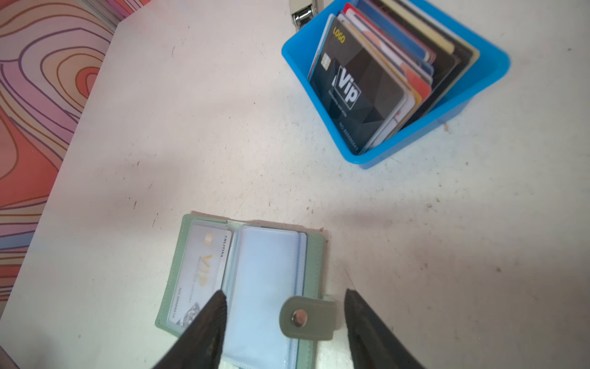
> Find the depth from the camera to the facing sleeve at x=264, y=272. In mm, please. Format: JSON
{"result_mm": 166}
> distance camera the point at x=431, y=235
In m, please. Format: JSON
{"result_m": 0.13}
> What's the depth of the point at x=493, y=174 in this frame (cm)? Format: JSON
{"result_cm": 13}
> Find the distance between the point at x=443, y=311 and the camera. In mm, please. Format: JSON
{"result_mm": 120}
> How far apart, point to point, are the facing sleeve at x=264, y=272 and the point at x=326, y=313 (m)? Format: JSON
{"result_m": 0.06}
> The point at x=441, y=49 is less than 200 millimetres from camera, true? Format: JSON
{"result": true}
